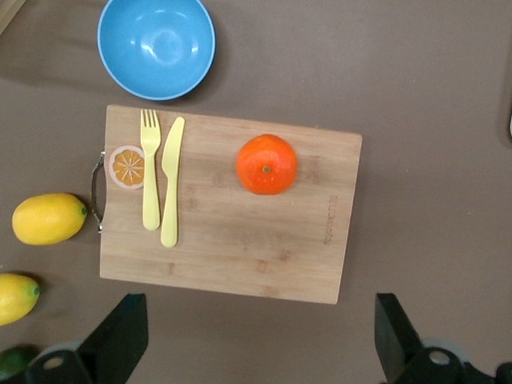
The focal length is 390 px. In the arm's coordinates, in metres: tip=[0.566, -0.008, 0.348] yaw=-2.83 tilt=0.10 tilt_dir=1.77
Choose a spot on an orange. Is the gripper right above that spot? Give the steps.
Orange: at (266, 164)
Where the gripper would land: (280, 163)
Error right in the picture ≈ -0.015 m
Error up in the picture ≈ 0.000 m
Picture right, in the arm's axes = (cos(yaw), sin(yaw)) = (cos(-2.83), sin(-2.83)) = (-0.952, -0.307)
Picture up, in the arm's axes = (-sin(yaw), cos(yaw)) = (0.307, -0.952)
Move = error right · picture right + error up · picture up = -0.015 · (-0.952, -0.307) + 0.000 · (0.307, -0.952) = (0.014, 0.005) m
Target = tip + move = (0.566, -0.008) + (0.014, 0.005) = (0.580, -0.003) m
Length of the move = √(0.014² + 0.005²) = 0.015 m
Lined up (within 0.02 m)? 0.015 < 0.02, so yes
